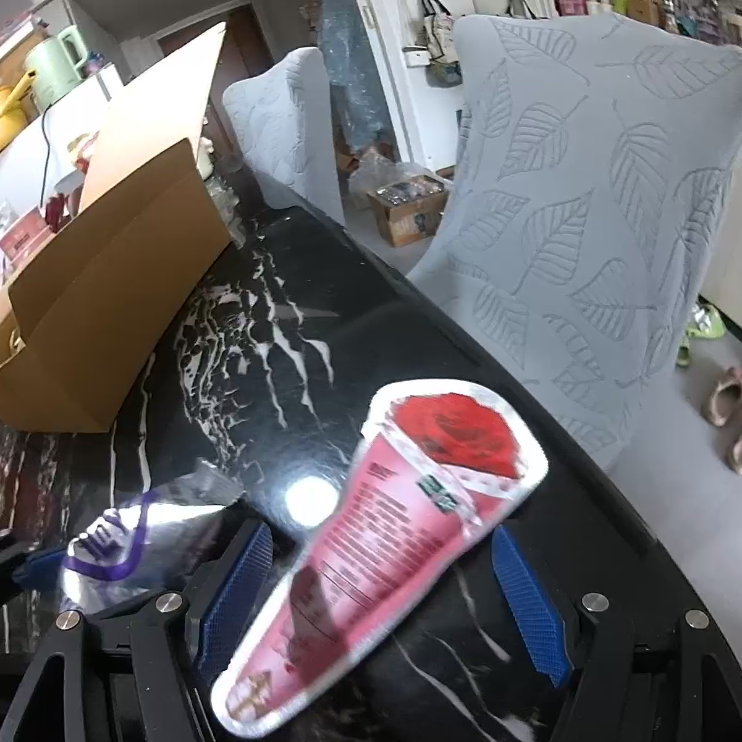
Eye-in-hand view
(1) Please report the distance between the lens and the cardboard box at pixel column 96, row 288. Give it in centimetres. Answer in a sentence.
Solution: The cardboard box at pixel column 96, row 288 is at a depth of 18.7 centimetres.
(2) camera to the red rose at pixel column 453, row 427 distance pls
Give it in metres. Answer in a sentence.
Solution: From the lens, the red rose at pixel column 453, row 427 is about 0.139 metres away.
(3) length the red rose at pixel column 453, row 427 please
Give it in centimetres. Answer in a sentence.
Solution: The true length of the red rose at pixel column 453, row 427, not its pixel size, is 4.8 centimetres.
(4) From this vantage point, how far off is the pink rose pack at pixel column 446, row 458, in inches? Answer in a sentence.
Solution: The depth of the pink rose pack at pixel column 446, row 458 is 5.2 inches.
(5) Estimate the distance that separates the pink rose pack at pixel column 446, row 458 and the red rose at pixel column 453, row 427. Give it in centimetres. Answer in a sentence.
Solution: The direct distance between the pink rose pack at pixel column 446, row 458 and the red rose at pixel column 453, row 427 works out to 1.3 centimetres.
